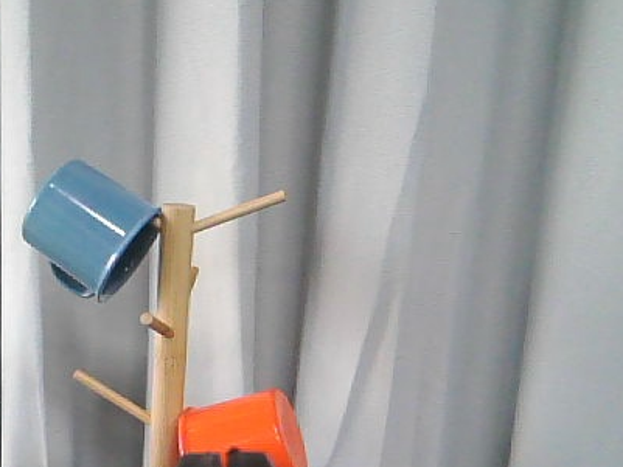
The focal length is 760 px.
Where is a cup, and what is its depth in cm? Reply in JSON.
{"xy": [89, 224], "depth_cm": 48.0}
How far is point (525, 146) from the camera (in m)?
0.583
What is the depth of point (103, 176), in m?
0.509
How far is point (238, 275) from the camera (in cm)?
61.5
